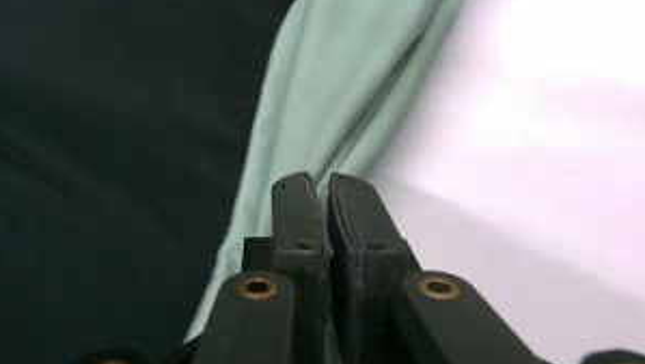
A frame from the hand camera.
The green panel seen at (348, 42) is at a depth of 14.2 centimetres.
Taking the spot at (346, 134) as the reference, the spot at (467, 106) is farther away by 2.5 centimetres.
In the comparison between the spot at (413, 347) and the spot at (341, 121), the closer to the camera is the spot at (413, 347).
